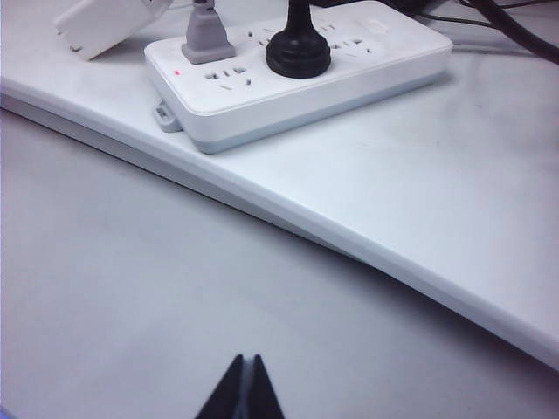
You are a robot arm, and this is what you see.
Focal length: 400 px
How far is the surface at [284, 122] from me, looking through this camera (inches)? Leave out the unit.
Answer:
9.1
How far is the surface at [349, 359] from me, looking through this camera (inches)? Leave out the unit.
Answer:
7.7
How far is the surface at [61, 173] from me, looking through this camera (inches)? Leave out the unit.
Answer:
11.2
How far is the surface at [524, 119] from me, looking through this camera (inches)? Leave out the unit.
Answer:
10.2
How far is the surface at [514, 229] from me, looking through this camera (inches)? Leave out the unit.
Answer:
7.6
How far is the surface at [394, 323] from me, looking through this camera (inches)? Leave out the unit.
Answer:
8.2
